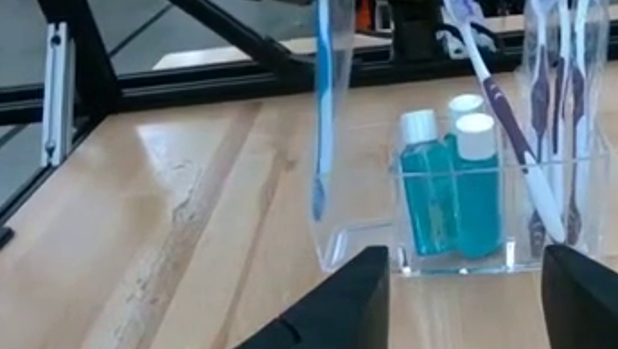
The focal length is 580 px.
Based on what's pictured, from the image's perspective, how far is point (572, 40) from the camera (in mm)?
328

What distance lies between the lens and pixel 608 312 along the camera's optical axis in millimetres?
70

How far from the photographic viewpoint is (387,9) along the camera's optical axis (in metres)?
0.642

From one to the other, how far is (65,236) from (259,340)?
463 mm

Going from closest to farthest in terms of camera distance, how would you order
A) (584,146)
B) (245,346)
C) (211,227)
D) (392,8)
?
(245,346)
(584,146)
(211,227)
(392,8)

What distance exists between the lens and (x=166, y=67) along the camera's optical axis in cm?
77.0

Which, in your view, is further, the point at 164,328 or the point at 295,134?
the point at 295,134

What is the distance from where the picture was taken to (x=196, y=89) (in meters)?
0.669

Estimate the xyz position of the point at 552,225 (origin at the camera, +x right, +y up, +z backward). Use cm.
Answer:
(15.2, -3.2, -34.0)

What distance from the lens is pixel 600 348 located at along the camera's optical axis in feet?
0.241

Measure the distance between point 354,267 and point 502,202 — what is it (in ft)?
0.901

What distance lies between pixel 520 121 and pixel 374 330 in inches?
12.46

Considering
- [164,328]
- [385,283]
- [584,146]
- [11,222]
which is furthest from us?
[11,222]

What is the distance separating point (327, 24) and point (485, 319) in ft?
0.627

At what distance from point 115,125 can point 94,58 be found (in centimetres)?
7.5

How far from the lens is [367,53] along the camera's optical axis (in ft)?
2.144

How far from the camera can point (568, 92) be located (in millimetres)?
332

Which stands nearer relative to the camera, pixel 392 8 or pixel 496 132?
pixel 496 132

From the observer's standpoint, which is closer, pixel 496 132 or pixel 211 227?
pixel 496 132

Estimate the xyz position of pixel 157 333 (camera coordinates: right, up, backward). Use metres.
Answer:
(-0.090, -0.098, -0.375)

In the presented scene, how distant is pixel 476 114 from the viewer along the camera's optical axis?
0.330 meters

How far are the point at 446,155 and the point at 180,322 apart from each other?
196mm

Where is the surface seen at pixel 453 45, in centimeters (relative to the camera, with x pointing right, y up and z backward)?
(16.1, 14.2, -61.7)
